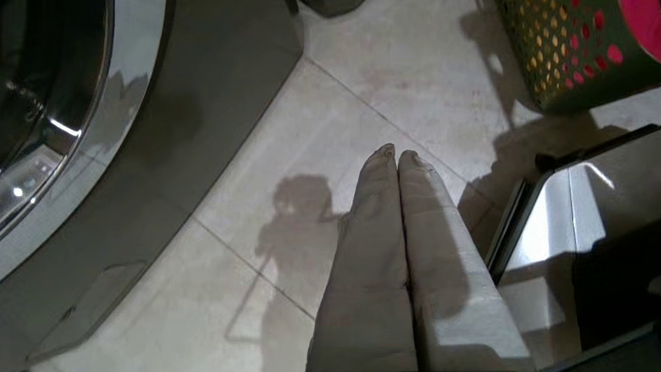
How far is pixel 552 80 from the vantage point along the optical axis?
59.3 centimetres

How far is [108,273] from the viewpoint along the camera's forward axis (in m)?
0.592

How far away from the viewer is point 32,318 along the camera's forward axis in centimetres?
50.4

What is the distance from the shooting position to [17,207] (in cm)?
36.2

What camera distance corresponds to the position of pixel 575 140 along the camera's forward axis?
700mm

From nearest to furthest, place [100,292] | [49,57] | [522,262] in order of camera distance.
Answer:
[49,57], [522,262], [100,292]

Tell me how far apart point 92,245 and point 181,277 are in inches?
10.41

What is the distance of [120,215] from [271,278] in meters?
0.297

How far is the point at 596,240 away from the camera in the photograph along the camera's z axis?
1.451 ft

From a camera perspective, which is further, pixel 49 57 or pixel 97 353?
pixel 97 353

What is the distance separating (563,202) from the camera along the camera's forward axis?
1.464 ft

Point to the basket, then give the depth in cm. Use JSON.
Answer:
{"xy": [565, 33], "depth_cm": 52.1}

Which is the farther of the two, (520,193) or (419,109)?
(419,109)

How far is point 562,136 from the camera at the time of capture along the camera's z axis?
2.308ft

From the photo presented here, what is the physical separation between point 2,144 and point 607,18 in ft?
1.869

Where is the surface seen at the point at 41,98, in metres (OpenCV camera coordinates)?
(-0.224, -0.068, 0.339)

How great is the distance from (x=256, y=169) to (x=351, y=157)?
17.0 centimetres

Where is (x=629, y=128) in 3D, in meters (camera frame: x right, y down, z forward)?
(0.523, -0.101, 0.689)
